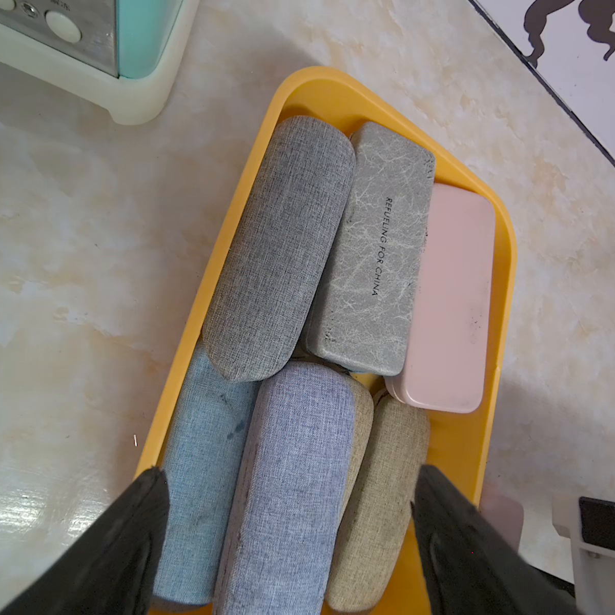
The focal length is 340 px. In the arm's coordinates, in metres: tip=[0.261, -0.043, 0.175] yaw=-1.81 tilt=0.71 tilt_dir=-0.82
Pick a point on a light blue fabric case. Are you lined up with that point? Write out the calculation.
Light blue fabric case: at (208, 430)
Spot straight below the gripper: (194, 407)
Offset right in the image ≈ 0.008 m
Offset up in the image ≈ -0.012 m
Image right, in the arm's axes = (cos(yaw), sin(yaw)) = (cos(-1.81), sin(-1.81)) = (-0.237, -0.972)
Image up, in the arm's axes = (-sin(yaw), cos(yaw)) = (0.972, -0.237)
Move = offset right · image right + offset up · image up = 0.008 · (-0.237, -0.972) + (-0.012) · (0.972, -0.237) = (-0.014, -0.005) m
Target = tip + move = (0.261, -0.043) + (-0.014, -0.005) = (0.247, -0.048) m
Distance to move = √((-0.014)² + (-0.005)²) = 0.015 m
Lined up (within 0.02 m)? 0.015 < 0.02, so yes
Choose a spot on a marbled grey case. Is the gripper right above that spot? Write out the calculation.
Marbled grey case: at (359, 321)
Spot straight below the gripper: (194, 407)
Offset right in the image ≈ 0.095 m
Offset up in the image ≈ 0.049 m
Image right, in the arm's axes = (cos(yaw), sin(yaw)) = (cos(-1.81), sin(-1.81)) = (-0.237, -0.972)
Image up, in the arm's axes = (-sin(yaw), cos(yaw)) = (0.972, -0.237)
Move = offset right · image right + offset up · image up = 0.095 · (-0.237, -0.972) + 0.049 · (0.972, -0.237) = (0.025, -0.104) m
Target = tip + move = (0.261, -0.043) + (0.025, -0.104) = (0.286, -0.147) m
Distance to move = √(0.025² + (-0.104)²) = 0.107 m
Lined up (within 0.02 m)? 0.107 ≥ 0.02, so no
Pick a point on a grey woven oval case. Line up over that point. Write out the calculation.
Grey woven oval case: at (293, 210)
Spot straight below the gripper: (194, 407)
Offset right in the image ≈ 0.045 m
Offset up in the image ≈ 0.109 m
Image right, in the arm's axes = (cos(yaw), sin(yaw)) = (cos(-1.81), sin(-1.81)) = (-0.237, -0.972)
Image up, in the arm's axes = (-sin(yaw), cos(yaw)) = (0.972, -0.237)
Move = offset right · image right + offset up · image up = 0.045 · (-0.237, -0.972) + 0.109 · (0.972, -0.237) = (0.095, -0.070) m
Target = tip + move = (0.261, -0.043) + (0.095, -0.070) = (0.356, -0.113) m
Distance to move = √(0.095² + (-0.070)²) = 0.118 m
Lined up to begin with (within 0.02 m)? 0.118 ≥ 0.02, so no
